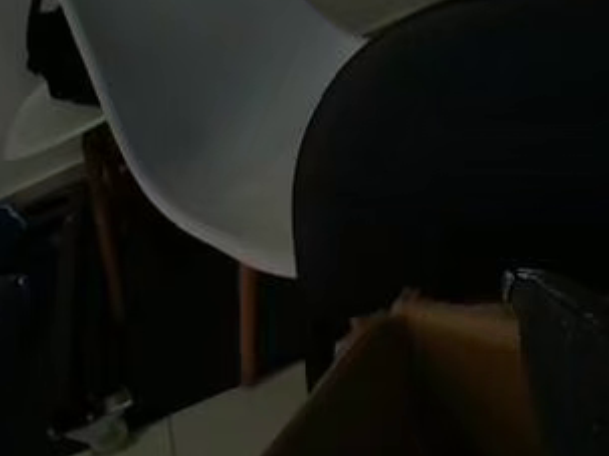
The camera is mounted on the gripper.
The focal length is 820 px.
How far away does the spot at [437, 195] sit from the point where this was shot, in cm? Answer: 45.5 cm.
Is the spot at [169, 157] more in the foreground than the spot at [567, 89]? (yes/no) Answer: No.
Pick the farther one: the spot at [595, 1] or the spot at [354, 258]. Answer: The spot at [354, 258].
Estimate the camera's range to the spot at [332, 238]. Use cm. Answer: 48.2 cm.
